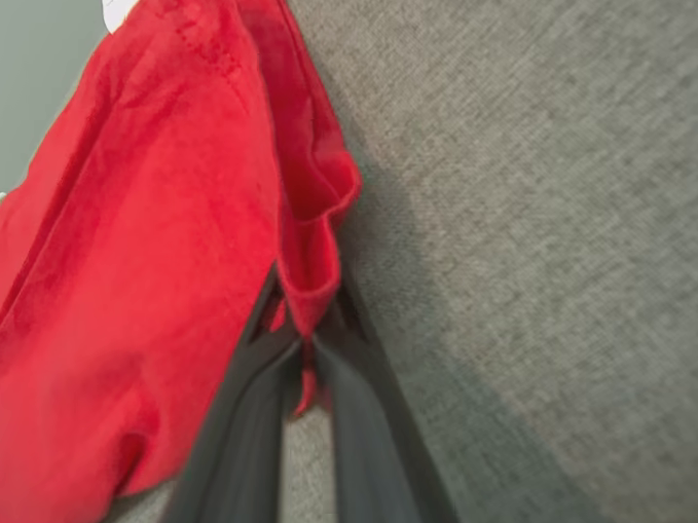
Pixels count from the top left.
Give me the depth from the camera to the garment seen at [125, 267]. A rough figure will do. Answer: 6 inches
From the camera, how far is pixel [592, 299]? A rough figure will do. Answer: 3 inches
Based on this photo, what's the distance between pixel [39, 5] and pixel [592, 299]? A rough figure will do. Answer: 25 inches
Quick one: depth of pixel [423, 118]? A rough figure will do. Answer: 4 inches
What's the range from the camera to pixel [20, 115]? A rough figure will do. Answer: 22 inches
